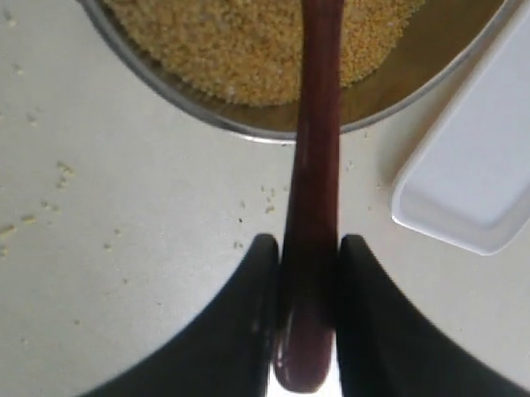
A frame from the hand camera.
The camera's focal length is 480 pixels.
Q1. After a 11 cm push forward along its pointing axis, is the end effector still shy of the tray at pixel (529,144)?
A1. yes

Q2. Please identify which of the millet at pixel (196,16) and the wooden spoon at pixel (316,123) is closest to the gripper fingertips.
A2. the wooden spoon

Q3. Does the tray at pixel (529,144) lie left or right of the jaws?
A3. right

